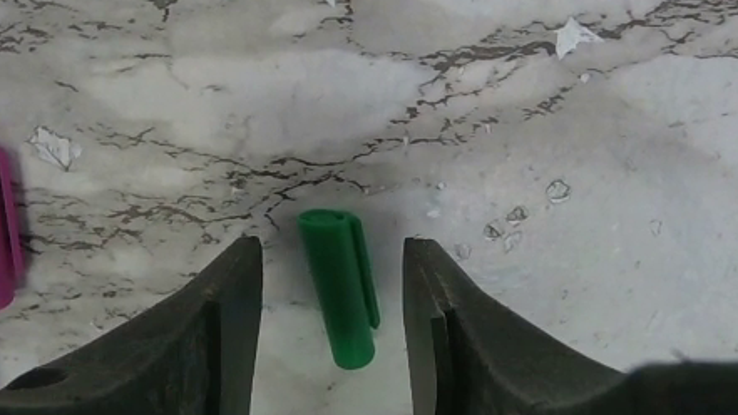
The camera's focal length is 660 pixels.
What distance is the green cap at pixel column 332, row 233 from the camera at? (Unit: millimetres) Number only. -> 153
